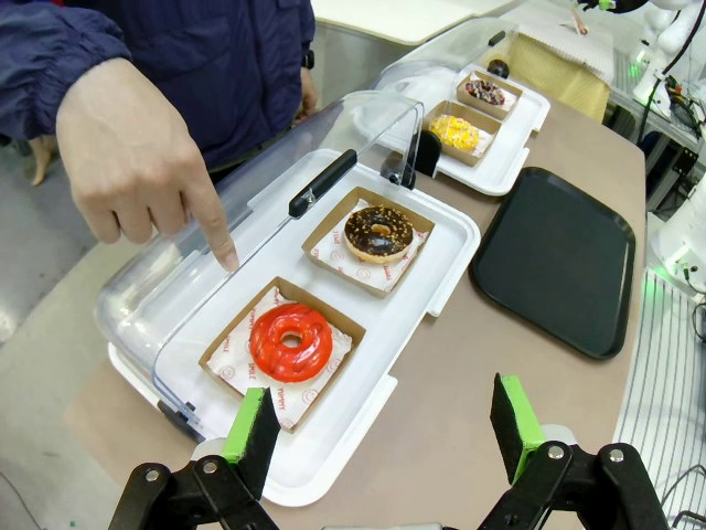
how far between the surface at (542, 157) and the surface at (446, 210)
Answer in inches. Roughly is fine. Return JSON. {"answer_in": 13}
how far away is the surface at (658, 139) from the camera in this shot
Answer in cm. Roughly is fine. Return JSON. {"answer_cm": 163}
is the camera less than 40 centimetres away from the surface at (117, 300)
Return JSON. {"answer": true}
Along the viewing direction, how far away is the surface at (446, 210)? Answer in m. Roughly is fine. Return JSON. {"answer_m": 0.58}
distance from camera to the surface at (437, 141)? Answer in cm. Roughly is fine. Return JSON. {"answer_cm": 61}
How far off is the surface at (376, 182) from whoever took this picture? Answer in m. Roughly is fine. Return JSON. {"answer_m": 0.60}
